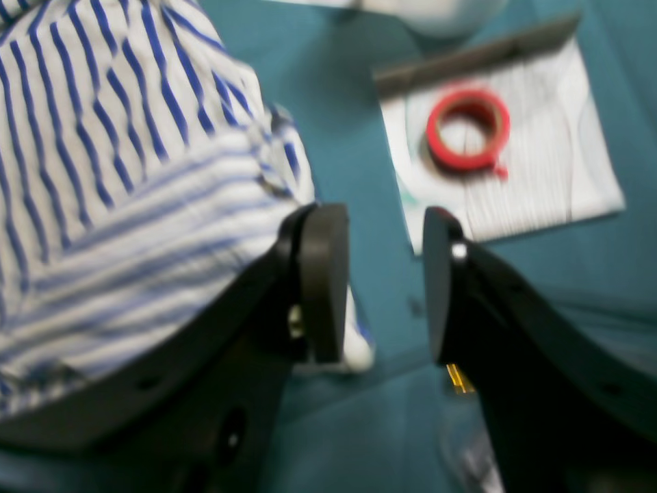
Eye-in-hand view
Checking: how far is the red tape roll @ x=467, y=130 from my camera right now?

22.2 centimetres

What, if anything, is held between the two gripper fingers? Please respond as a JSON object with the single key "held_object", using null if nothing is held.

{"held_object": null}

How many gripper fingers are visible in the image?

Two

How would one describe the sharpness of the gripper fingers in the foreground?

Blurry and out of focus

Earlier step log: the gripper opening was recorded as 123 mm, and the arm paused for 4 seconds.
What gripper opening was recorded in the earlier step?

123 mm

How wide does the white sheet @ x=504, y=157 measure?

12.2 centimetres

